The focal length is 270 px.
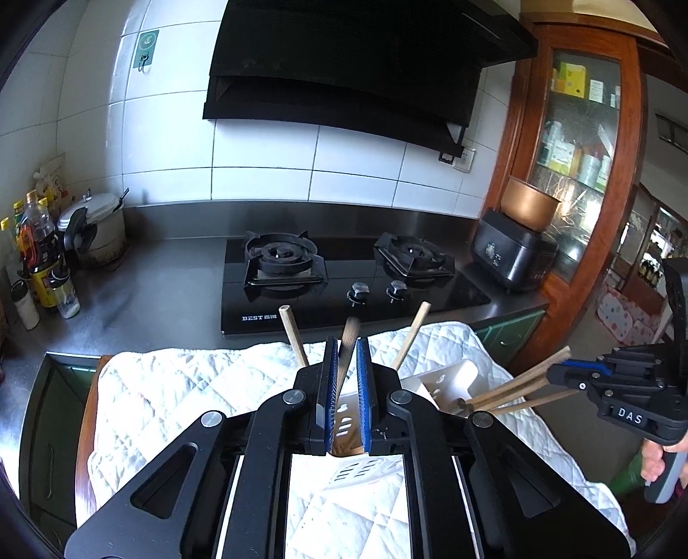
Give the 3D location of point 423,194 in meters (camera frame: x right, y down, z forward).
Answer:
(0.311, -0.340, 1.009)

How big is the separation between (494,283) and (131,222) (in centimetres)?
126.6

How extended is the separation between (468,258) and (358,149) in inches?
23.67

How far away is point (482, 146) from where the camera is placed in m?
0.966

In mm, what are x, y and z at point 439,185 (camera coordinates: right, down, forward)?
(386, -384, 1013)

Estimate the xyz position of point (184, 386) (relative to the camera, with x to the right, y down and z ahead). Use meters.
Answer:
(-0.242, 0.162, 0.317)

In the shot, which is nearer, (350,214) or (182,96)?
(182,96)

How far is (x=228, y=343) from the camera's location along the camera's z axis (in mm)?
444

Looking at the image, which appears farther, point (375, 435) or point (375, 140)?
point (375, 140)

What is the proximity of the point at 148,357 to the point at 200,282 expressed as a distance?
0.269 metres

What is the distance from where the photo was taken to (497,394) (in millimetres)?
234

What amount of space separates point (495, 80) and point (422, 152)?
1.844ft

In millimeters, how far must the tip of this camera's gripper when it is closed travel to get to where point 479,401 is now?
216

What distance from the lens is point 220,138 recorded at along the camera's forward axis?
65.5cm

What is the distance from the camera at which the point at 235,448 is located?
62 millimetres

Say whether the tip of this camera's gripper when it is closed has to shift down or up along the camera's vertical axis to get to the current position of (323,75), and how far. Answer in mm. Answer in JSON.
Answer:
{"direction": "up", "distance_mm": 596}

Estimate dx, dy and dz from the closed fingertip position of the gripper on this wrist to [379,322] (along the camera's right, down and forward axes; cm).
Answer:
(7.1, 6.2, 44.7)

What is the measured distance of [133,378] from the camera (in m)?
0.293

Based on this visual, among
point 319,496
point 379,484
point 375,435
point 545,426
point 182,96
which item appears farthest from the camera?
point 182,96

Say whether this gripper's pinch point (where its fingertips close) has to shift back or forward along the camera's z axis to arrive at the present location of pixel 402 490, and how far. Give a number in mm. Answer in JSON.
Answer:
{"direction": "forward", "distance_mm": 120}

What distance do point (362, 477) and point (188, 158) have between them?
2.885 feet

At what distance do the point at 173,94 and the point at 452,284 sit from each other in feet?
3.455

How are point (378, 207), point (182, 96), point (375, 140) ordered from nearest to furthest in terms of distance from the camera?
point (182, 96) → point (375, 140) → point (378, 207)

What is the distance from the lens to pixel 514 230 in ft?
2.505

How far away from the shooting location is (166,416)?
267 mm

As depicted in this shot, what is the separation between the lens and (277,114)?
62.6 cm

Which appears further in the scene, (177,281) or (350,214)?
(350,214)
